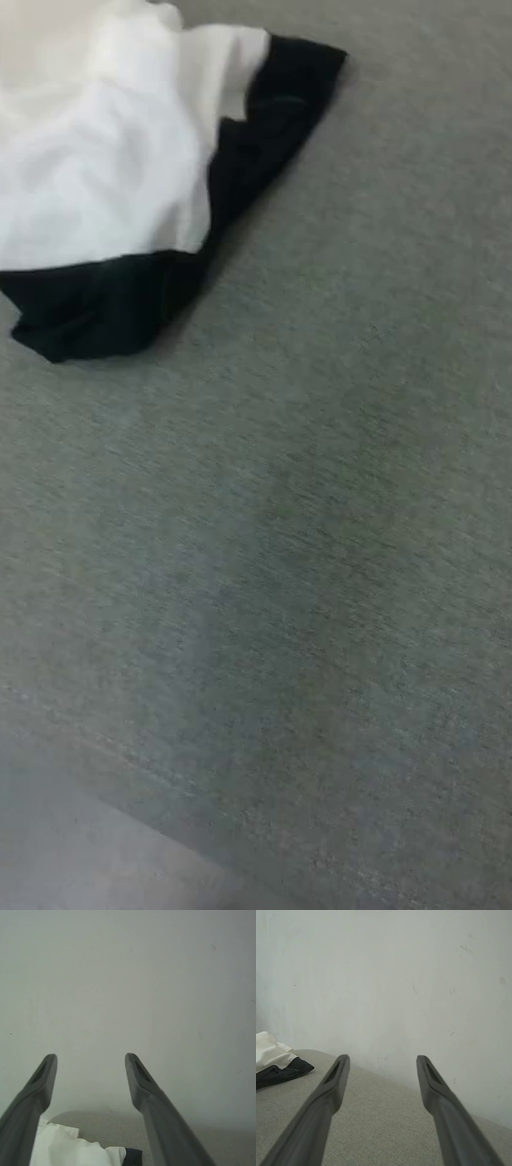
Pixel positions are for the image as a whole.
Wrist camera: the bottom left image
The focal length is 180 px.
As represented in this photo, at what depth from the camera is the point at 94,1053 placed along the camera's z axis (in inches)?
22.70

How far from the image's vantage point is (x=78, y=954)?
0.463 meters

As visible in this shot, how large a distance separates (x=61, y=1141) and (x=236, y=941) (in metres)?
0.578

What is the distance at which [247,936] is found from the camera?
0.422 metres

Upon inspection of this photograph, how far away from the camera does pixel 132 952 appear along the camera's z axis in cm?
45.4

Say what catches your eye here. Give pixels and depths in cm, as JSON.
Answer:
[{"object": "garment", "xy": [71, 1151], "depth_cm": 33.8}]

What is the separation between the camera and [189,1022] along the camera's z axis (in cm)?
50.6

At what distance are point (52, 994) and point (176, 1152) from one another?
54.2 centimetres

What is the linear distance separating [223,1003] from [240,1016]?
5.4 centimetres

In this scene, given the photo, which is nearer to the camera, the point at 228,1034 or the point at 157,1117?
the point at 157,1117

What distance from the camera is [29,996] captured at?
0.520 metres

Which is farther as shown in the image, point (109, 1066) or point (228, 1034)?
point (109, 1066)

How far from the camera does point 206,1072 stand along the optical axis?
55.3 cm

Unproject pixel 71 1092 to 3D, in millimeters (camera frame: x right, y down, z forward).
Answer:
(-216, 207, 650)

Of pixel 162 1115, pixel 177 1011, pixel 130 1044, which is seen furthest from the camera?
pixel 130 1044

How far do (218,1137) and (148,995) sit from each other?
1.296 ft

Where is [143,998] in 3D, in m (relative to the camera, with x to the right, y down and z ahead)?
(0.040, -0.108, 0.494)

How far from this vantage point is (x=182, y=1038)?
524 mm
